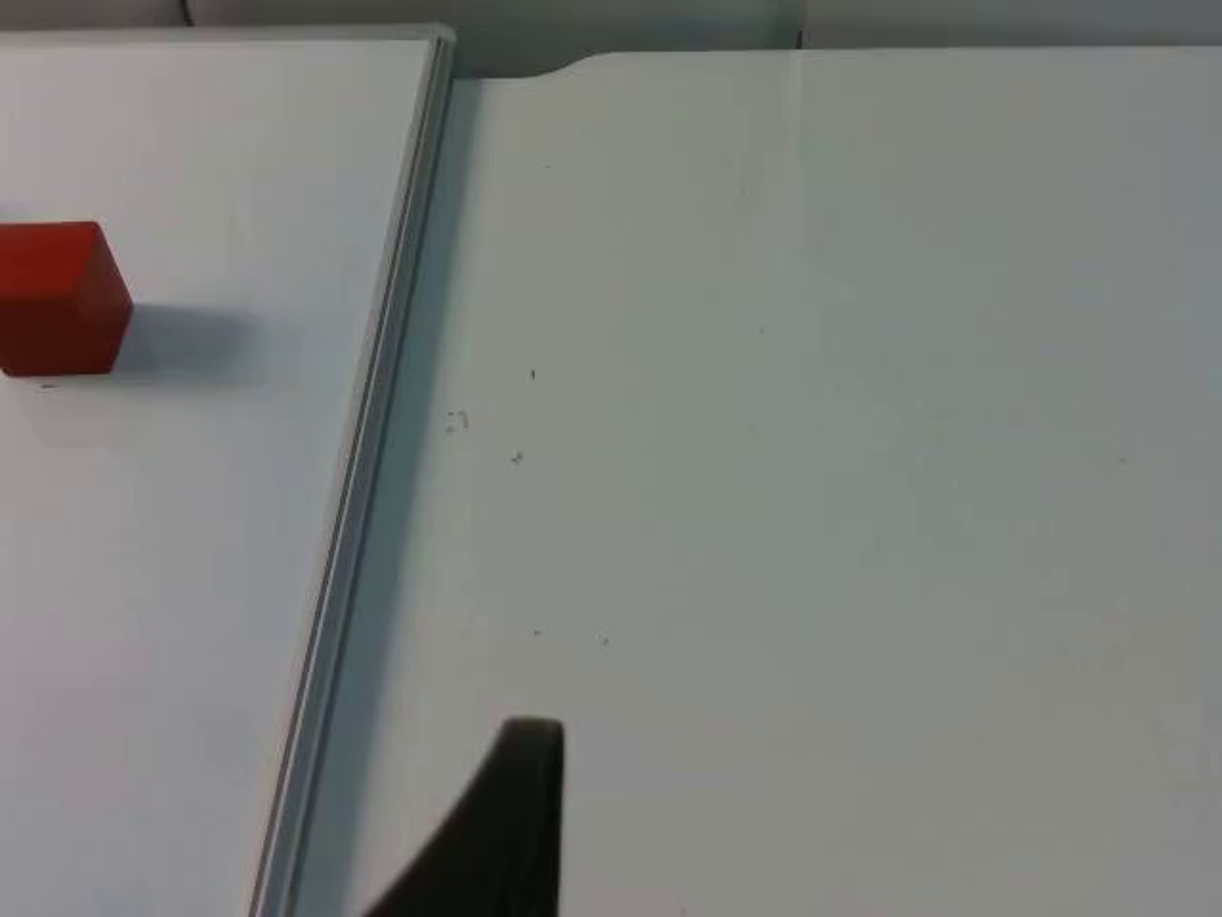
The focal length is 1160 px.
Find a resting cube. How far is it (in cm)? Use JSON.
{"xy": [65, 304], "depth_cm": 50.3}
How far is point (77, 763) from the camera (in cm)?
41.6
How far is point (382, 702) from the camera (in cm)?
43.6
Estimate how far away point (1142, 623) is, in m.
0.451
